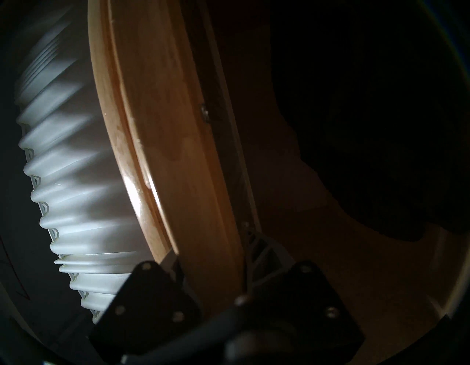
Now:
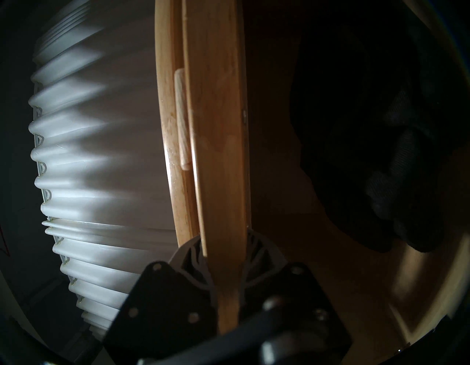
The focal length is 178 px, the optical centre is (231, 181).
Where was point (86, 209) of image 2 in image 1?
[95, 241]
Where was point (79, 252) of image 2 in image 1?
[96, 285]
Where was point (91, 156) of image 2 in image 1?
[89, 187]
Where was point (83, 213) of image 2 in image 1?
[93, 245]
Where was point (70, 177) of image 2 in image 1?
[73, 212]
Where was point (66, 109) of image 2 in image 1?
[56, 146]
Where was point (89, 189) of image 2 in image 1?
[93, 221]
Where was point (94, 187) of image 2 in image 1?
[98, 217]
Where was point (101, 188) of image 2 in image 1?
[105, 218]
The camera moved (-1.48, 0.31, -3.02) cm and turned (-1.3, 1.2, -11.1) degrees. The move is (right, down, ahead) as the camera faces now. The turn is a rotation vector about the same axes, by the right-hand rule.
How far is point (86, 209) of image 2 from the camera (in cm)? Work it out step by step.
In image 1: (95, 241)
Lens distortion: too large to triangulate
Depth by eye ≈ 112.5 cm
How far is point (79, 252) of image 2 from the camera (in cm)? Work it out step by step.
In image 1: (96, 285)
Lens distortion: too large to triangulate
Depth by eye ≈ 120.4 cm
